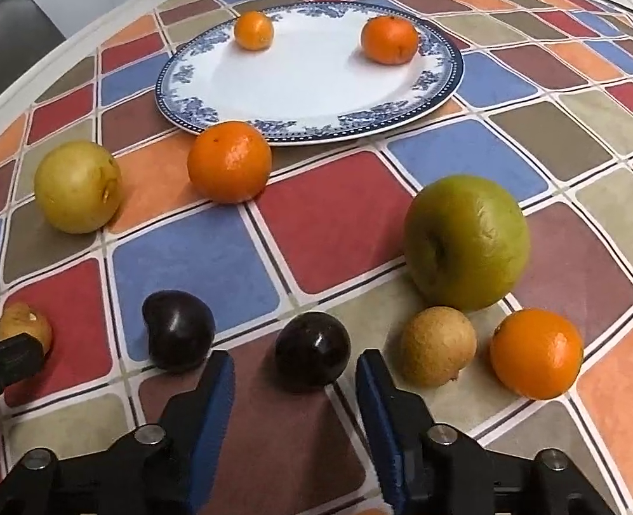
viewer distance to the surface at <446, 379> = 0.121 m
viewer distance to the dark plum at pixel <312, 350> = 0.122 m
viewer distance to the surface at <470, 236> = 0.119 m
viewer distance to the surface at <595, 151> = 0.198 m
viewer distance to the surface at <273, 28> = 0.271 m
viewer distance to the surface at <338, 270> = 0.163 m
